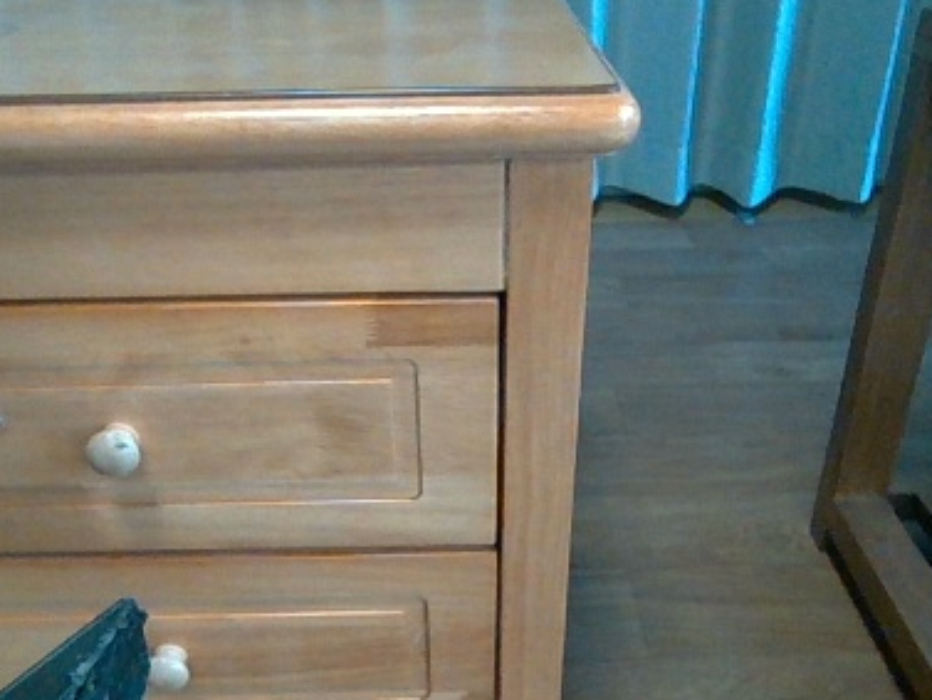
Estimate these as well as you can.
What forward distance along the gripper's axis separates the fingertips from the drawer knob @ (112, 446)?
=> 0.314 m or so.
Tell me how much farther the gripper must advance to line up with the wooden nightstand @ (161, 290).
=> Approx. 0.331 m.
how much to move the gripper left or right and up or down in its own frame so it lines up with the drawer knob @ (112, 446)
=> To line the gripper up with the drawer knob @ (112, 446) in its own frame, it should move 0.169 m left and 0.180 m down.
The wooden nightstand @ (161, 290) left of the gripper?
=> Yes
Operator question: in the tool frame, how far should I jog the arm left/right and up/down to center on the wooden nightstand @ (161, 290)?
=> The gripper should go 0.140 m left and 0.108 m down.
